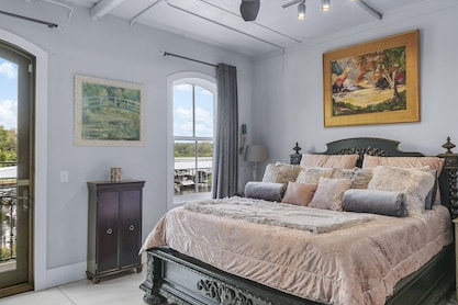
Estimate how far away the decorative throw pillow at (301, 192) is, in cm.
360.7
